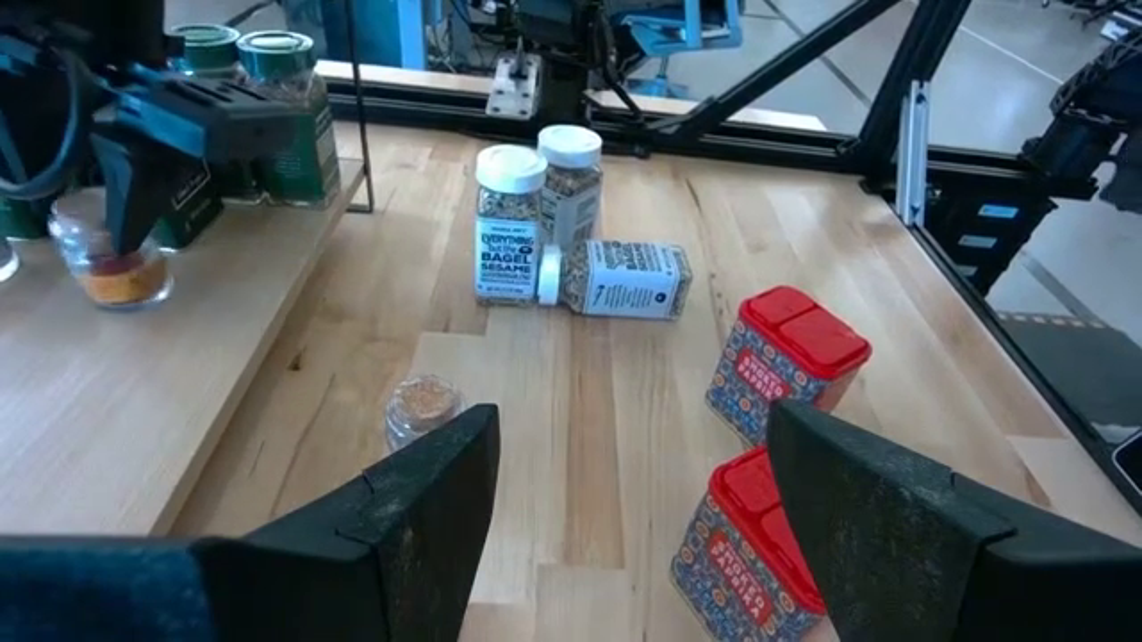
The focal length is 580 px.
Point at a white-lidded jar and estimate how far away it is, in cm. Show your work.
Pixel: (568, 141)
Endpoints: (570, 125), (570, 243)
Size in pixels = 243 - 125 = 118 px
True size ≈ 8.3 cm
Depth = focal length * true size / size in pixels = 580 * 8.3 / 118 = 40.8 cm
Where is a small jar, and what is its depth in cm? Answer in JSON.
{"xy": [125, 282], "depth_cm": 30.6}
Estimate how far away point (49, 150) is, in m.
0.272
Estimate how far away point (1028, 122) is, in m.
2.617
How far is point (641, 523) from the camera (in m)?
0.308
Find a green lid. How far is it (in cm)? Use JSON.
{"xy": [275, 52], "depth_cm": 34.8}
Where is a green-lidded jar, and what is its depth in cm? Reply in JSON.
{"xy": [298, 175], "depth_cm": 39.7}
